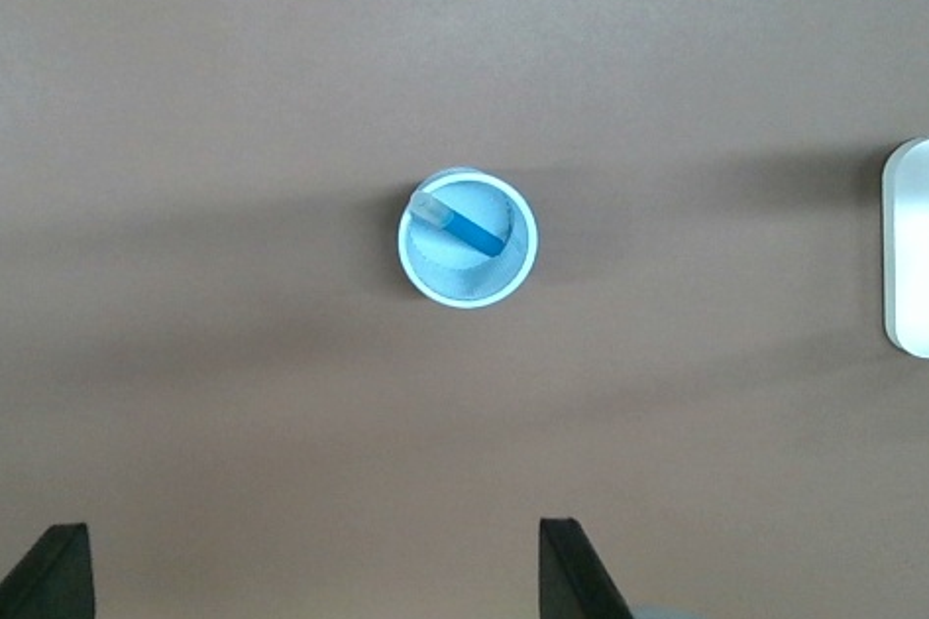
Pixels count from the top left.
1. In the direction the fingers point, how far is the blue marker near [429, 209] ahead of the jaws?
426 mm
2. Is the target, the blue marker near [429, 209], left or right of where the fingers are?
right
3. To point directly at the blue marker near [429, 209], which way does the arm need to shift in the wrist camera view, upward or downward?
up
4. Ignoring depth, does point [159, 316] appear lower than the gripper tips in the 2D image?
no
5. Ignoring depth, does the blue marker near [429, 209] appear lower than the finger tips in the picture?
no
